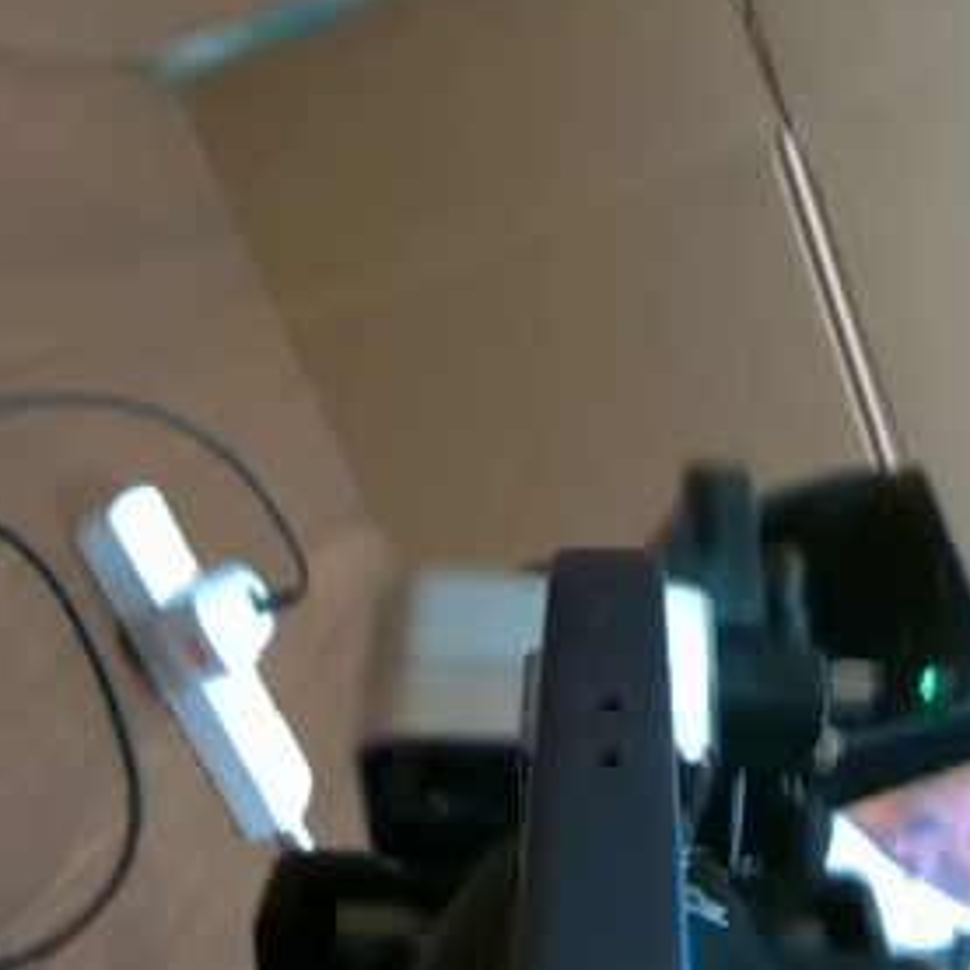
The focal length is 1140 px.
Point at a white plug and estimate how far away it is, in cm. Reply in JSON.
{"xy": [190, 618], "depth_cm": 58.2}
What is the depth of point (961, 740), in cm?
25.7
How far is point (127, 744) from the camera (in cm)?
56.7
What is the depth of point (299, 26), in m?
0.880
